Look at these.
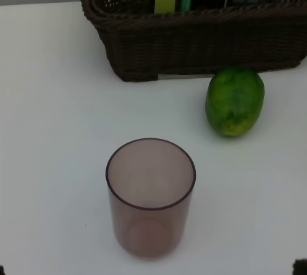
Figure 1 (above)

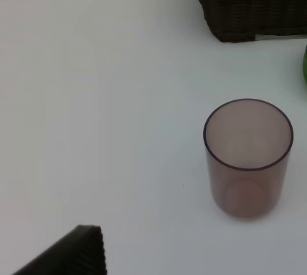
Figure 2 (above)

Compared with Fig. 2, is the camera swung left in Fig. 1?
no
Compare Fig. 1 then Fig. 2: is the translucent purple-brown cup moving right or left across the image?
right
